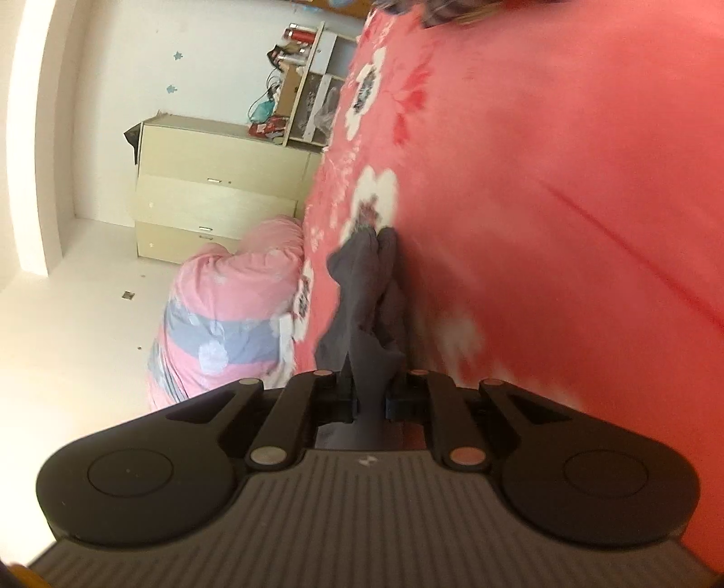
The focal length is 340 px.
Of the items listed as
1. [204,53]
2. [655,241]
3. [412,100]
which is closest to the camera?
[655,241]

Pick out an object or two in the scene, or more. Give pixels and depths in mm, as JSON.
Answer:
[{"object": "beige drawer cabinet", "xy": [208, 190], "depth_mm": 2105}, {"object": "shelf", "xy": [316, 81], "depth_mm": 1867}, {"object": "bedspread", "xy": [565, 190], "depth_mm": 136}]

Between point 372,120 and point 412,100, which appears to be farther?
point 372,120

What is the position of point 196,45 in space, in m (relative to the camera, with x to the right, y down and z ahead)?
(-1.281, -1.738, 1.828)

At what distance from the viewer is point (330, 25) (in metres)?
1.749

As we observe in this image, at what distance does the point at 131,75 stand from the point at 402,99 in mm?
2748

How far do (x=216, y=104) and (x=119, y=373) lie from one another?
1.987m

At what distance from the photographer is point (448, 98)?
0.922ft

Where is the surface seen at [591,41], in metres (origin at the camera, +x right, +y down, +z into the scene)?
(0.116, -0.123, 0.113)

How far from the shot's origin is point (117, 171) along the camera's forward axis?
7.343 feet

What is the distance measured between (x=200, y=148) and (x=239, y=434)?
92.91 inches

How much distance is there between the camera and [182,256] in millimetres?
2353

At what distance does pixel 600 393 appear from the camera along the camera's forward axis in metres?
0.099

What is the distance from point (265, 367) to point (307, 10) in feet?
7.132

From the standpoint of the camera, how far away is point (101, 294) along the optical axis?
6.059 feet

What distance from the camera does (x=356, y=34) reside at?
177.6cm

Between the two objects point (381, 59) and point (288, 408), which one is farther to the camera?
point (381, 59)

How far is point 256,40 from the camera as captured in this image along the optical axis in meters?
1.902
